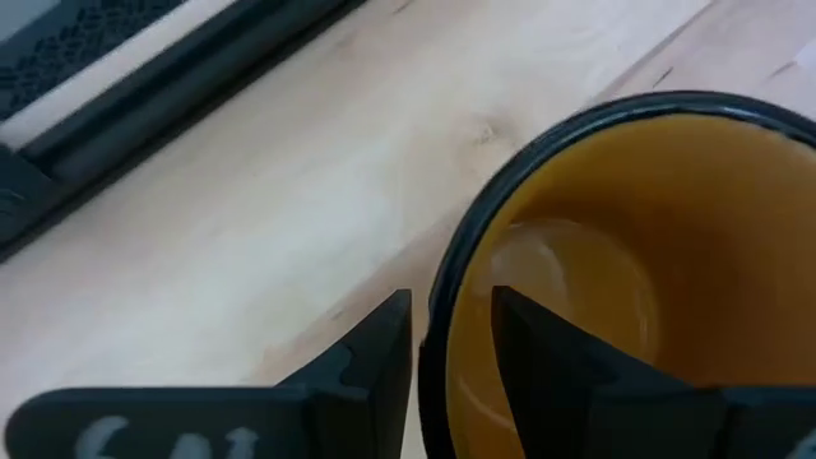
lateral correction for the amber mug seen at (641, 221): Right
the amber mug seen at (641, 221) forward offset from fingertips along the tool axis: 2.8 centimeters
